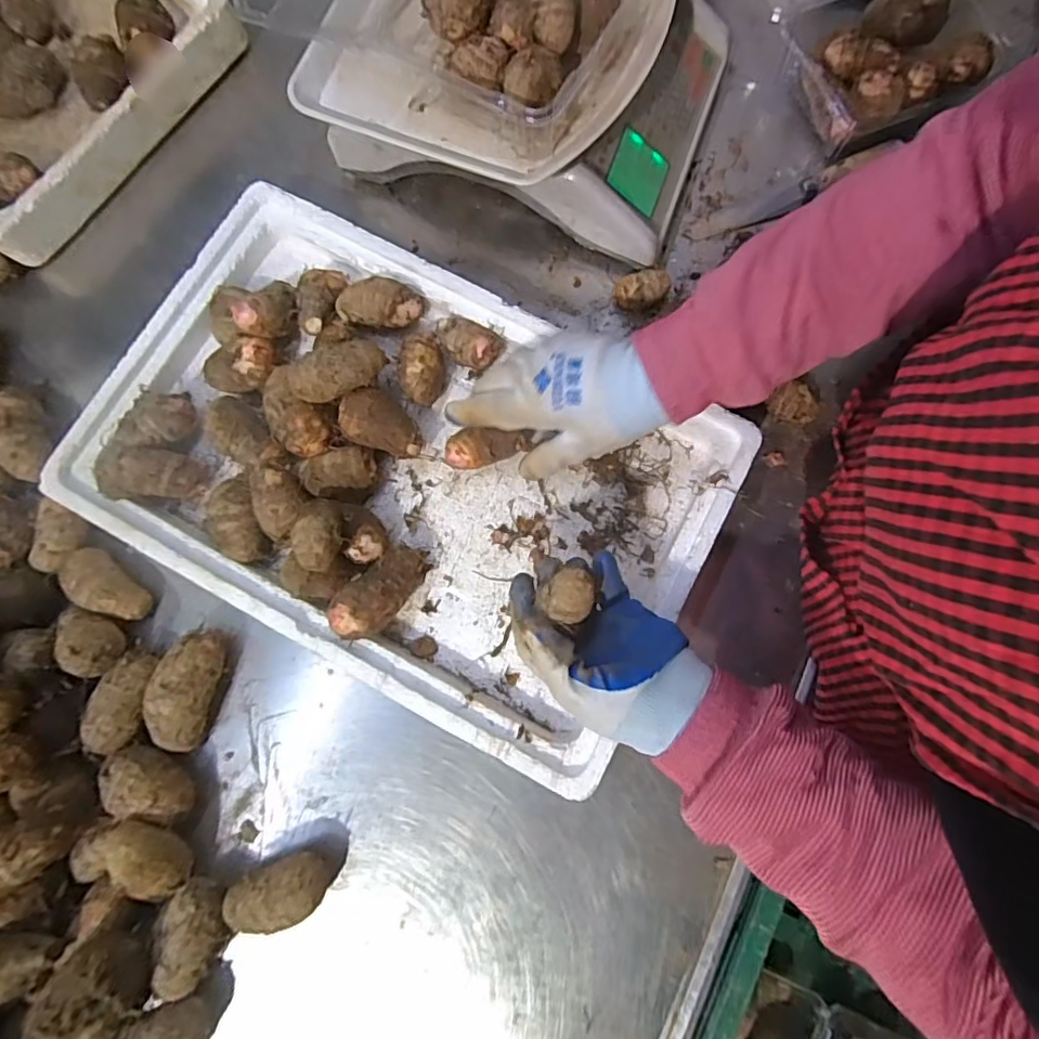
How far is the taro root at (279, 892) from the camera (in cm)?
42.2
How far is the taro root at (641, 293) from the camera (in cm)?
51.9
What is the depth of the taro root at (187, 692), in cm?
44.7
